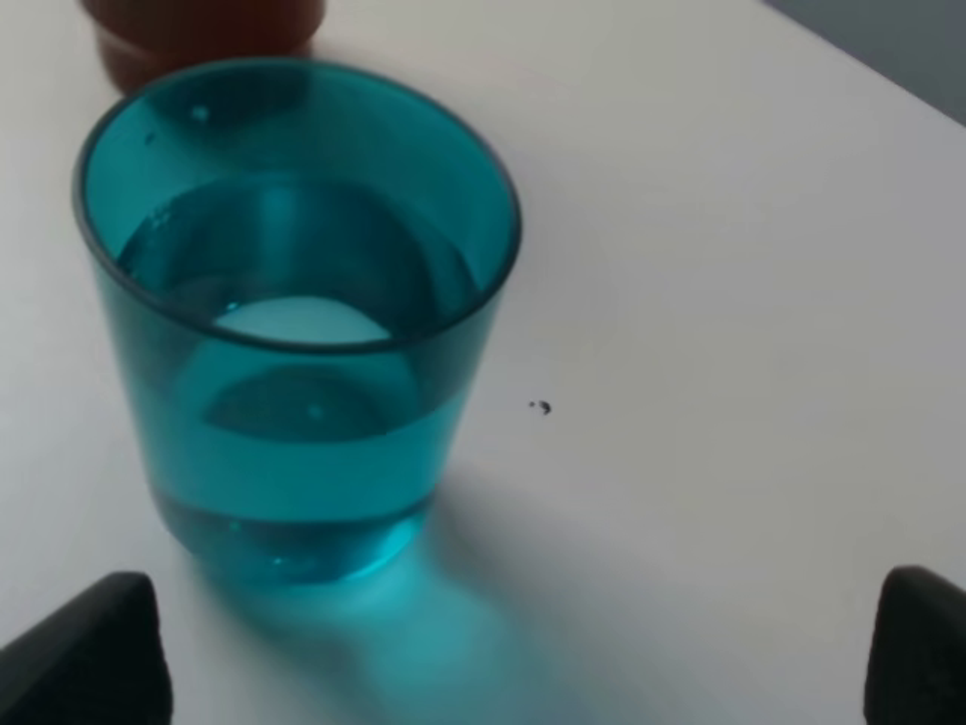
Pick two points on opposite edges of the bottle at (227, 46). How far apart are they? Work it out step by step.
Actual size ≈ 6.6 cm
Endpoints: (98, 46), (310, 46)
Size in the image = 310 - 98 = 212 px
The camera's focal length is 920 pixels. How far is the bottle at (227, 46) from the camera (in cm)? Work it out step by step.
Distance = focal length · actual size / size in the image = 920 · 6.6 / 212 = 28.6 cm
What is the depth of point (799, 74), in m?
0.393
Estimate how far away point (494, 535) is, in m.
0.240
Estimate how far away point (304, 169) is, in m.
0.196
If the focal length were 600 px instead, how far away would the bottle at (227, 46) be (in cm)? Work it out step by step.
Distance = focal length · actual size / size in the image = 600 · 6.6 / 212 = 18.7 cm
